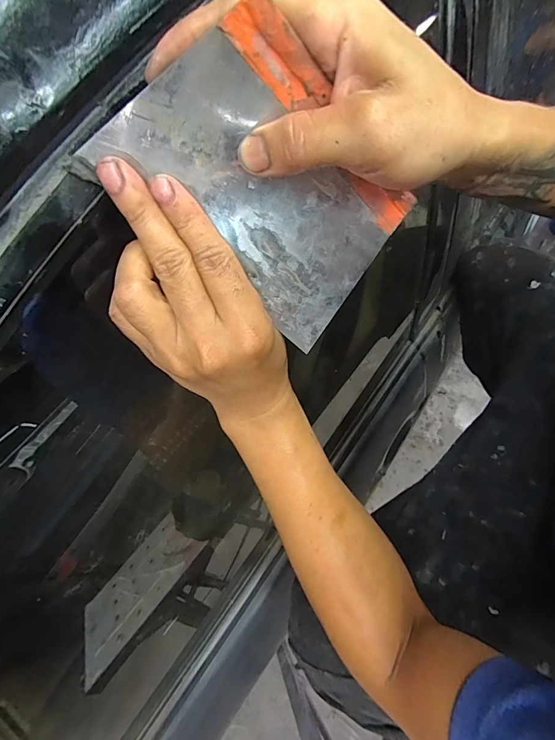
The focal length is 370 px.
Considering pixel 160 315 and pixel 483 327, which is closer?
pixel 160 315

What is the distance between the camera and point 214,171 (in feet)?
0.559

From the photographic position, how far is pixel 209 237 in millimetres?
174

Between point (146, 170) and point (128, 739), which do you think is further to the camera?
point (128, 739)

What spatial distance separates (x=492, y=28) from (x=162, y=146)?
0.439 m

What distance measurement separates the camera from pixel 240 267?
18.3cm

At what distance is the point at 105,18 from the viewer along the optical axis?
145 millimetres

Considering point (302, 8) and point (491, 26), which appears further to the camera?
point (491, 26)

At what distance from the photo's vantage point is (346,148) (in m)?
0.142

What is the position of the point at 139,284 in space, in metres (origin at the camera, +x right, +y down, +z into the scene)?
(-0.063, -0.040, 0.171)

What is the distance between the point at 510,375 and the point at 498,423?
0.066m

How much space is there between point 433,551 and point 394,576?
0.101m

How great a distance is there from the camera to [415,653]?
0.273m

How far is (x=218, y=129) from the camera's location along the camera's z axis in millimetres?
159

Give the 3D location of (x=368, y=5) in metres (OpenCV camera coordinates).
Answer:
(0.034, -0.138, 0.129)

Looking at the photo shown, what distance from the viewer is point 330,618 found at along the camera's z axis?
282 millimetres

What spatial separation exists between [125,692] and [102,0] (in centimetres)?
86.0

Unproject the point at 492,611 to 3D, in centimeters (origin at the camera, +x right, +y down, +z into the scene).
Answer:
(18.8, 20.8, 33.9)

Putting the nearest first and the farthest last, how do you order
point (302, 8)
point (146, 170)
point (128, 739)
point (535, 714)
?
point (302, 8), point (146, 170), point (535, 714), point (128, 739)

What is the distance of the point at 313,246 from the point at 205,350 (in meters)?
0.079

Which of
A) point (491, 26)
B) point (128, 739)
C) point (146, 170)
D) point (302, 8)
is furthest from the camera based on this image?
point (128, 739)

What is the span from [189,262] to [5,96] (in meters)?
0.089

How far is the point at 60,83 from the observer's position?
0.143 m
